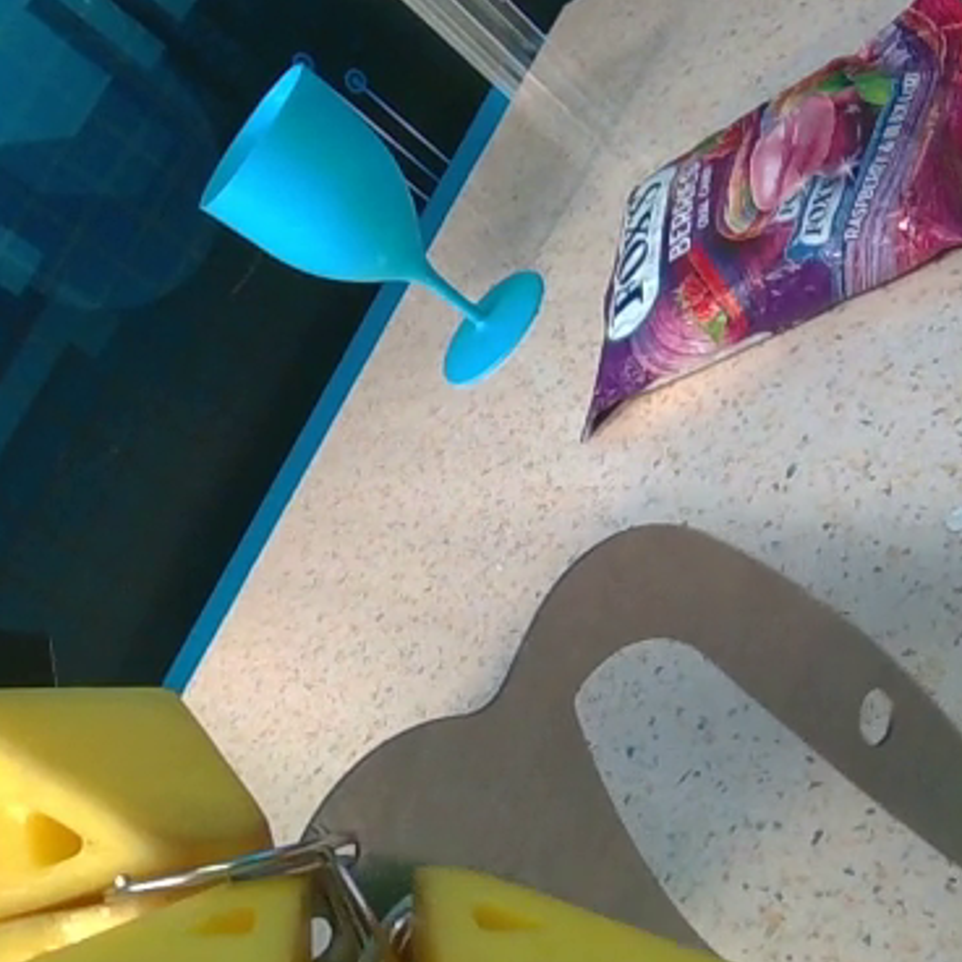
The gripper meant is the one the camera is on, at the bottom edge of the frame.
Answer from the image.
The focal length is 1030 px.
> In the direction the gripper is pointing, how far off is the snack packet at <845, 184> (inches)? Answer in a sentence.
Along where the gripper points, the separation between its tips and the snack packet at <845, 184> is 11 in.
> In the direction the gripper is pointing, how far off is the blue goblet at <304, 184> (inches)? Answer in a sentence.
Along where the gripper points, the separation between its tips and the blue goblet at <304, 184> is 17 in.
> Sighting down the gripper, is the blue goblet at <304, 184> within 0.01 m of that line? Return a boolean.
false
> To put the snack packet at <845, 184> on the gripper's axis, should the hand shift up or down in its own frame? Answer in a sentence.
In the end effector's frame, the vertical direction toward the snack packet at <845, 184> is up.
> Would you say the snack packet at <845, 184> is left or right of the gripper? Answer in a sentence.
The snack packet at <845, 184> is positioned to the gripper's right.
